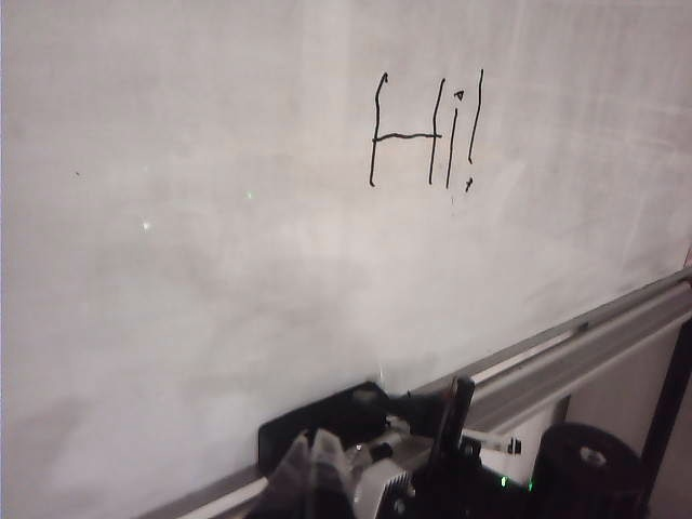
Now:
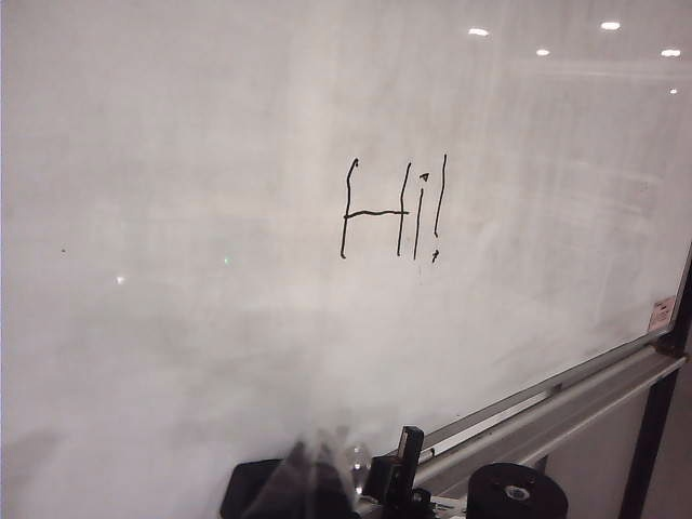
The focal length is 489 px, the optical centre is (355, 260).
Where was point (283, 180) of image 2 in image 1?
[307, 97]
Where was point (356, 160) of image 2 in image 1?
[385, 75]
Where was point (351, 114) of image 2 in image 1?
[380, 20]
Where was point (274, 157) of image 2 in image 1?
[296, 71]
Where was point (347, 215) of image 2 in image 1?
[376, 138]
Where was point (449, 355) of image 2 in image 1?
[480, 291]
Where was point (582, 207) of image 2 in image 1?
[623, 131]
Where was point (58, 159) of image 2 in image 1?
[61, 71]
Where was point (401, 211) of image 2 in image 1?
[434, 134]
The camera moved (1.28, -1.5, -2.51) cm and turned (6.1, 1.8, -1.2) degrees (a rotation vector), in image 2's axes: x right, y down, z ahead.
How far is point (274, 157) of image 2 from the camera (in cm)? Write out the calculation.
In image 1: (296, 71)
Lens distortion: small
Without the rotation = (296, 71) rotated by (-6.1, -1.8, 1.2) degrees = (286, 127)
Shift in y = 127 - 157 = -30 px
Pixels from centre = 127 - 260 = -133 px
Depth = (focal length * move down - pixels from centre * move ahead) / shift = (489 * (-1.5) - (-133) * (-2.51)) / (-30) = (-733.5 - 333.83) / (-30) = -1067.33 / (-30) = 35.6 cm
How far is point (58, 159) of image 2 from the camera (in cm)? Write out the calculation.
In image 1: (61, 71)
Lens distortion: small
Without the rotation = (61, 71) rotated by (-6.1, -1.8, 1.2) degrees = (54, 120)
Shift in y = 120 - 159 = -39 px
Pixels from centre = 120 - 260 = -140 px
Depth = (focal length * move down - pixels from centre * move ahead) / shift = (489 * (-1.5) - (-140) * (-2.51)) / (-39) = (-733.5 - 351.4) / (-39) = -1084.9 / (-39) = 27.8 cm
